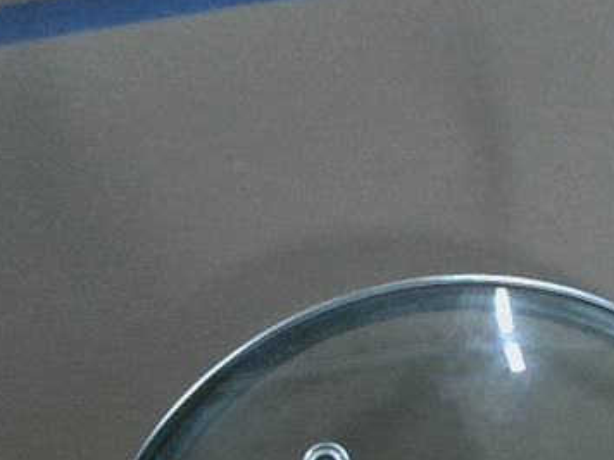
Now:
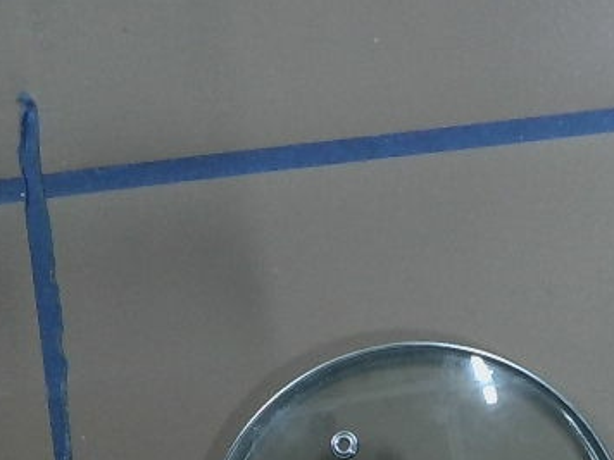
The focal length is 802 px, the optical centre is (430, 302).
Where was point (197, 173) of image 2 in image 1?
[110, 17]
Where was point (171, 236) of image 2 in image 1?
[74, 120]
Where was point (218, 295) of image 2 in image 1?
[149, 211]
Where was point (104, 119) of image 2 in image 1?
out of view
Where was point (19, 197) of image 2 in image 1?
out of view
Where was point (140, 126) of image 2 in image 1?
out of view
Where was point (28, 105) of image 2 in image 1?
out of view
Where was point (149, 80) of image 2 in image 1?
out of view
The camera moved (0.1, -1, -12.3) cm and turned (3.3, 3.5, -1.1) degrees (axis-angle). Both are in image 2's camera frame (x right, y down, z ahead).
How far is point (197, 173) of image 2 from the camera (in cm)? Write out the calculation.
Match in image 1: (110, 17)
Lens distortion: small
Corrected for the turn = (110, 17) rotated by (-3.3, -3.5, 1.1) degrees = (64, 55)
Disparity in x = 64 - 197 = -133 px
Pixels from centre = 64 - 430 = -366 px
Depth = (focal length × move right - pixels from centre × move ahead) / disparity = (802 × 0.1 - (-366) × (-12.3)) / (-133) = (80.2 - 4501.8) / (-133) = -4421.6 / (-133) = 33.2 cm
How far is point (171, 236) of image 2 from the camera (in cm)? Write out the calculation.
Match in image 1: (74, 120)
Lens distortion: small
Corrected for the turn = (74, 120) rotated by (-3.3, -3.5, 1.1) degrees = (22, 156)
Disparity in x = 22 - 171 = -149 px
Pixels from centre = 22 - 430 = -408 px
Depth = (focal length × move right - pixels from centre × move ahead) / disparity = (802 × 0.1 - (-408) × (-12.3)) / (-149) = (80.2 - 5018.4) / (-149) = -4938.2 / (-149) = 33.1 cm
